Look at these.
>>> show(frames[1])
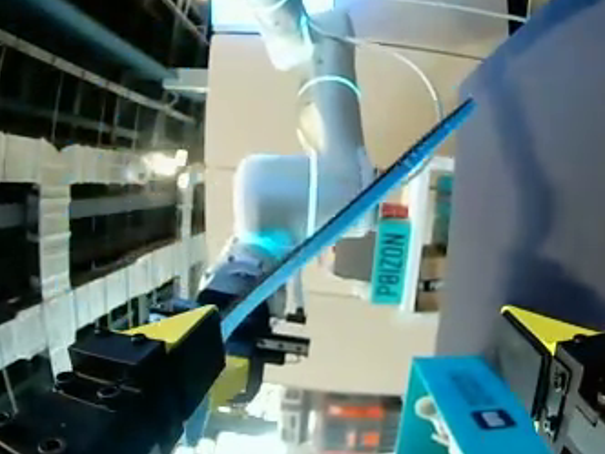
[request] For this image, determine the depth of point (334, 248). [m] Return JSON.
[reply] {"answer_m": 1.90}
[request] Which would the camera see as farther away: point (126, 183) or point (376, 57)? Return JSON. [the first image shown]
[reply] {"answer": "point (126, 183)"}
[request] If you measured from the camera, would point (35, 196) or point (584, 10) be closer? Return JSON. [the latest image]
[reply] {"answer": "point (584, 10)"}
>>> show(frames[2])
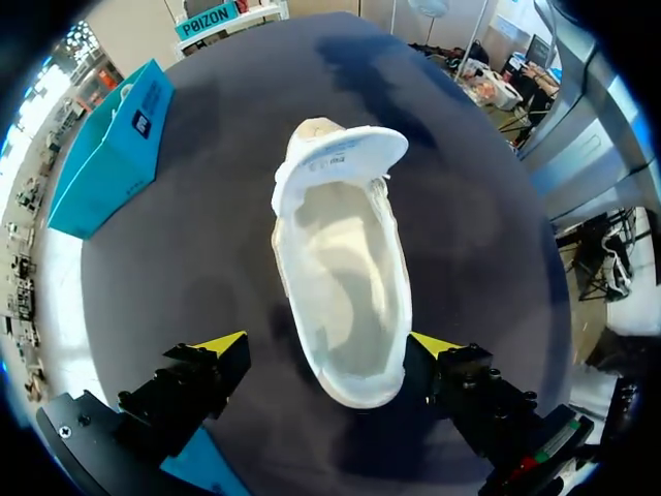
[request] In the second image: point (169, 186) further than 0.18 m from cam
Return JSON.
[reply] {"answer": true}
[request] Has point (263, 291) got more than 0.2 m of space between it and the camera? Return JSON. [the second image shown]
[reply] {"answer": true}
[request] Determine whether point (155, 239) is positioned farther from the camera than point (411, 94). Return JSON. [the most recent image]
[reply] {"answer": false}
